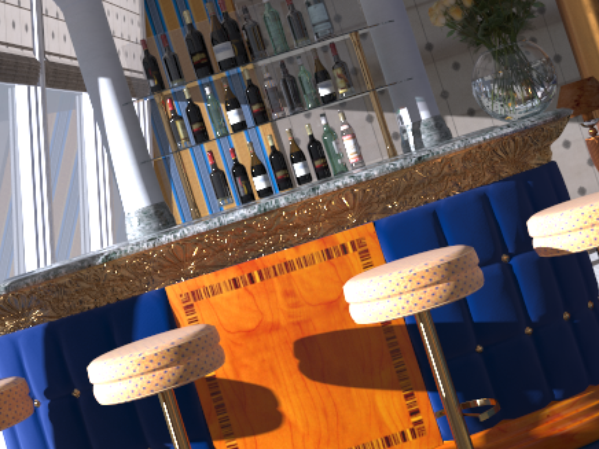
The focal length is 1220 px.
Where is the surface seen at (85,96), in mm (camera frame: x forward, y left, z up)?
(15385, 2733, 1631)

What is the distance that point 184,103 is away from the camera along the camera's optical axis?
5232 mm

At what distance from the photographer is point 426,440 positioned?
156 inches

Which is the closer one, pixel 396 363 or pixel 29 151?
pixel 396 363

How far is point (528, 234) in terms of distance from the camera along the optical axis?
13.3 feet

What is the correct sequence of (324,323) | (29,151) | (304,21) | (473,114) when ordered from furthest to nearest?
(473,114), (29,151), (304,21), (324,323)

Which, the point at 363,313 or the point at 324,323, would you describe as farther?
the point at 324,323

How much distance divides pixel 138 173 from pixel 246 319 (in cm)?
145

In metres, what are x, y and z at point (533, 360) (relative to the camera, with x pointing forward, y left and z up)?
(4.04, -0.75, -0.44)

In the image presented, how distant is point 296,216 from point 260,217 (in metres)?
0.11

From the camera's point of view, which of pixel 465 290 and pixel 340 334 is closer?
pixel 465 290

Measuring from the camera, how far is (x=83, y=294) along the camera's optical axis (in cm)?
393

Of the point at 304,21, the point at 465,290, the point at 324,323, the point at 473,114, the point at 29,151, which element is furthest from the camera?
the point at 473,114

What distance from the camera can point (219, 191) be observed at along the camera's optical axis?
511cm

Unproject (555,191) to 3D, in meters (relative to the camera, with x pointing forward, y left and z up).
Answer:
(4.16, -0.86, 0.11)

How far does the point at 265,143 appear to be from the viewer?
207 inches

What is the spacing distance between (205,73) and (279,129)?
1.38 feet

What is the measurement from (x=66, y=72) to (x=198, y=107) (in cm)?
324

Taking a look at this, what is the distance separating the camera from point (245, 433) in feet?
12.9

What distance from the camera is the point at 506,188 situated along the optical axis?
13.3 feet

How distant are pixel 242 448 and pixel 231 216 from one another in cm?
75

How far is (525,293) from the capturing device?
405 centimetres

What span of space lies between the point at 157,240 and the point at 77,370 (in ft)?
1.68
